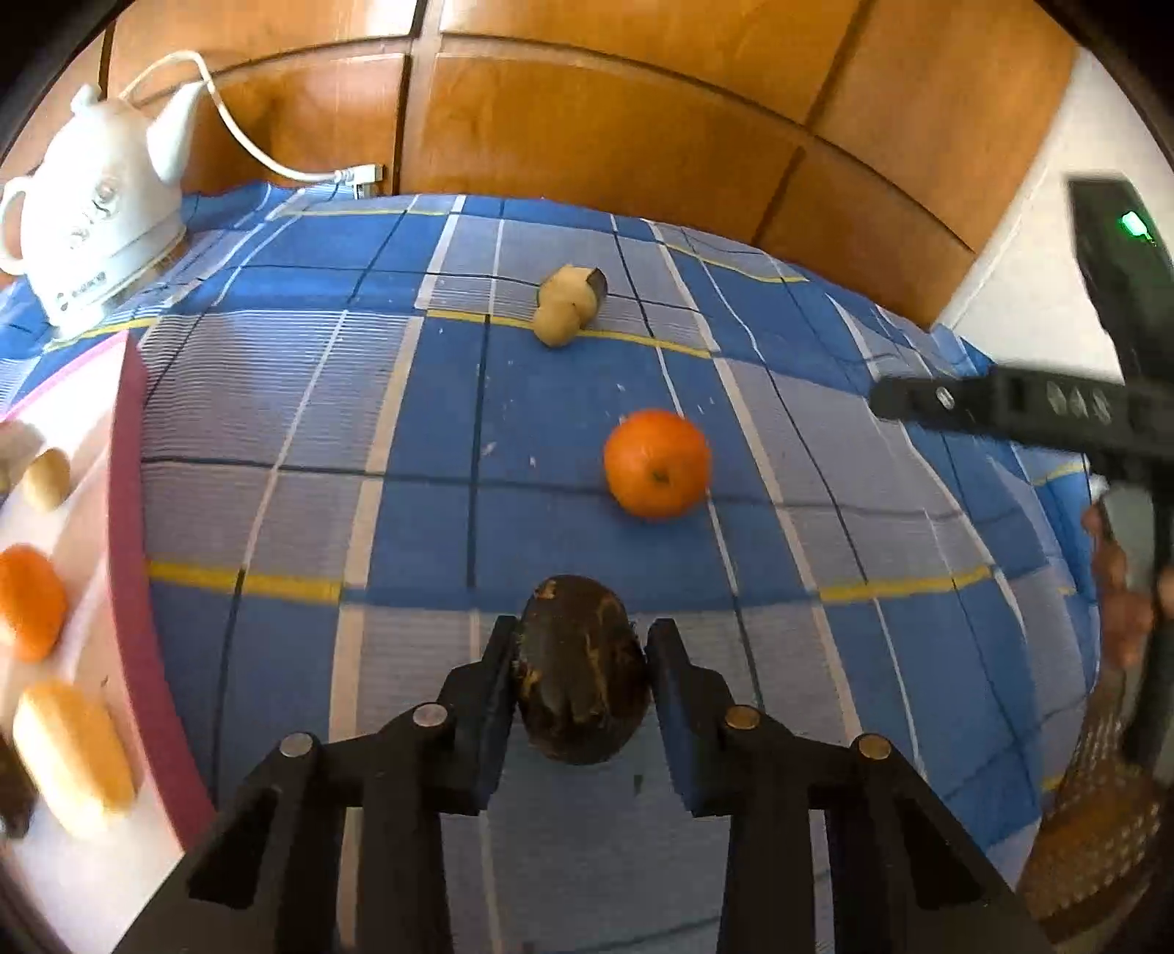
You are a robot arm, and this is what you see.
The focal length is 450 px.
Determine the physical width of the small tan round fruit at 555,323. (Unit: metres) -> approx. 0.024 metres
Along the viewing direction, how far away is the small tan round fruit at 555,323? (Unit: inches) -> approx. 8.3 inches
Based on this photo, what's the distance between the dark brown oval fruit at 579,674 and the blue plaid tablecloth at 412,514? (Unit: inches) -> approx. 3.4 inches
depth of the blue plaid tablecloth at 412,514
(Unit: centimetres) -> approx. 14.7 centimetres
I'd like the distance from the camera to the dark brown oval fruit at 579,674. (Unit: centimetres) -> approx. 9.1 centimetres
